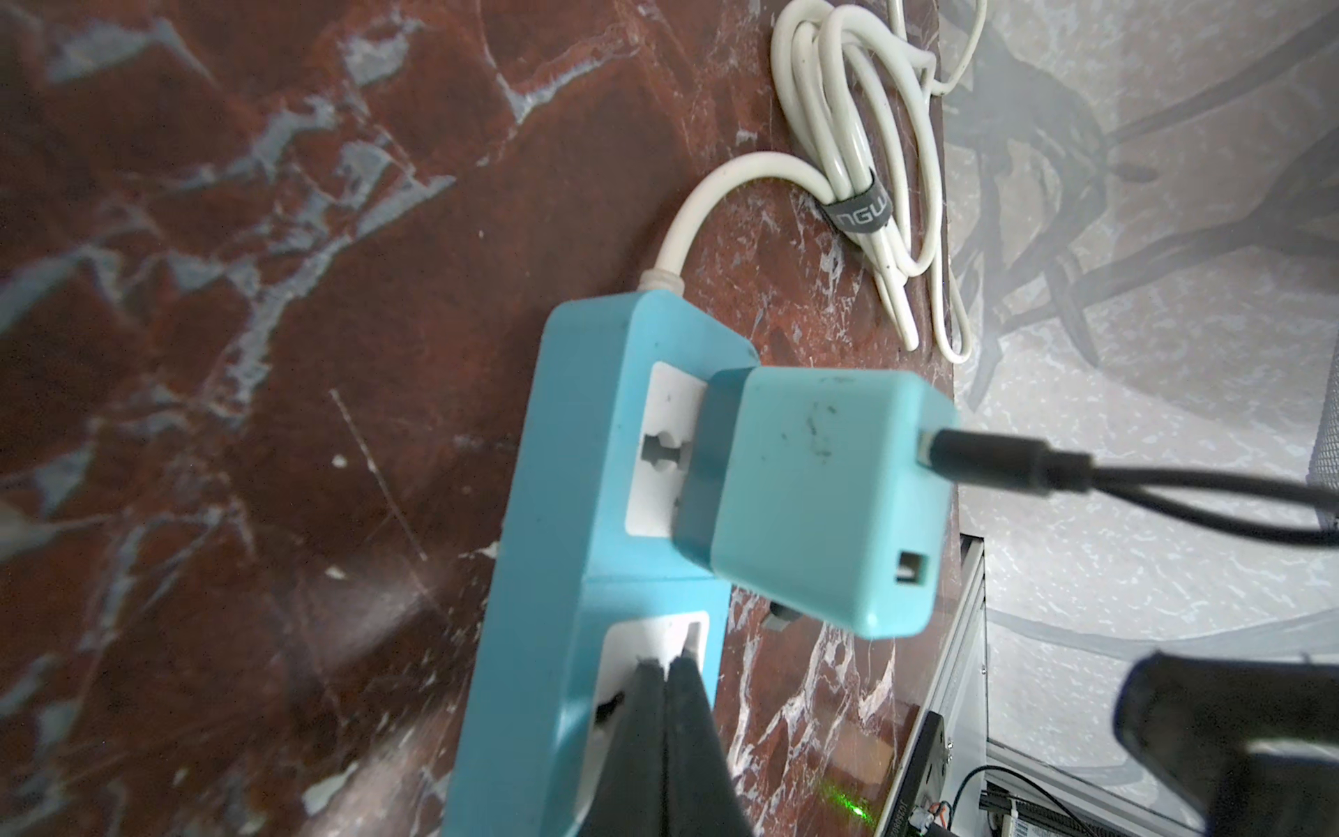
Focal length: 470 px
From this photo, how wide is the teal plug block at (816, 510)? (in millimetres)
48 mm
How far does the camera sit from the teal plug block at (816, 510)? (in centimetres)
8 cm
